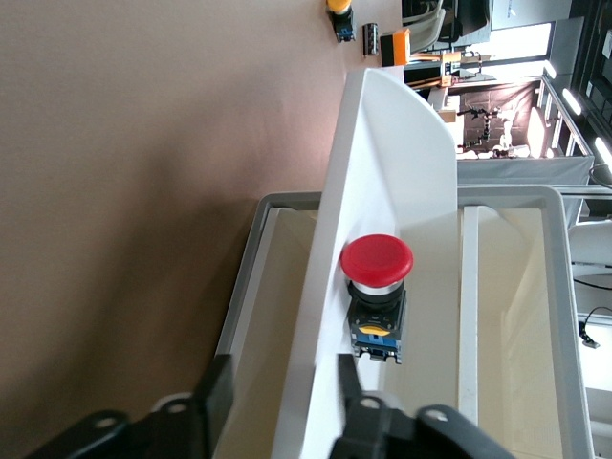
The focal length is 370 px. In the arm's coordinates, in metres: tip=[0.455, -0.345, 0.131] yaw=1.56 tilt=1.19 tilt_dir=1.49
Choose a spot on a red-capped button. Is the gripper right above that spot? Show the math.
Red-capped button: at (377, 260)
Where the gripper would land: (285, 373)
Gap right in the image ≈ 0.059 m
Gap up in the image ≈ 0.040 m
Image right, in the arm's axes = (cos(yaw), sin(yaw)) = (cos(1.56), sin(1.56)) = (0.011, 1.000)
Image up, in the arm's axes = (-sin(yaw), cos(yaw)) = (-1.000, 0.011)
Move = gap right × image right + gap up × image up = 0.059 × (0.011, 1.000) + 0.040 × (-1.000, 0.011) = (-0.039, 0.059) m
Goal = tip + move = (0.455, -0.345) + (-0.039, 0.059) = (0.416, -0.286) m
Distance to move = √((-0.039)² + 0.059²) = 0.071 m
Lined up (within 0.02 m)? 0.071 ≥ 0.02, so no
